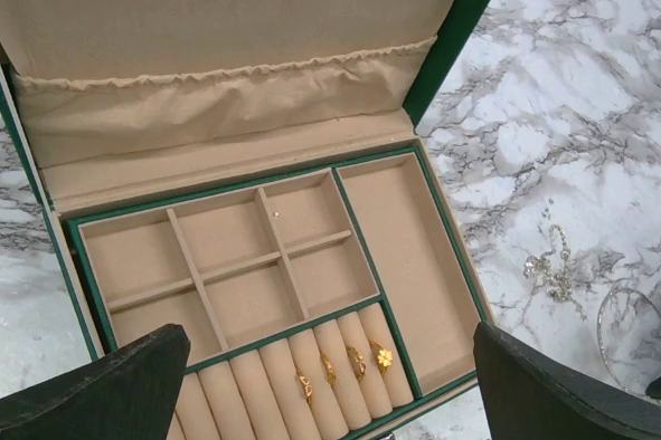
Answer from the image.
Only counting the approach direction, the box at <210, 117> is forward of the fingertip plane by 0.136m.
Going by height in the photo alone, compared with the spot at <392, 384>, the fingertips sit higher.
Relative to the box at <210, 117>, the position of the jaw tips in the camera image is lower.
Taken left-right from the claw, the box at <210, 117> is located 0.063m to the left.
